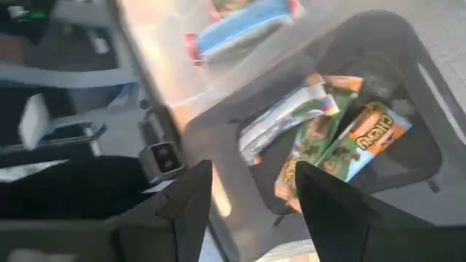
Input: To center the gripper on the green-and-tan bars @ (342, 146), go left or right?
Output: To reach the green-and-tan bars @ (342, 146), the hand has to go right.
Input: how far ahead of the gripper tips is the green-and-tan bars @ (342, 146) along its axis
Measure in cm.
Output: The approach depth from the fingertips to the green-and-tan bars @ (342, 146) is about 8.1 cm.
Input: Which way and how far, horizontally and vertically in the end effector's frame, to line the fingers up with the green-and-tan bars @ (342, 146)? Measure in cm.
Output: To line the gripper up with the green-and-tan bars @ (342, 146) in its own frame, it should move 8.0 cm right and 2.5 cm down.
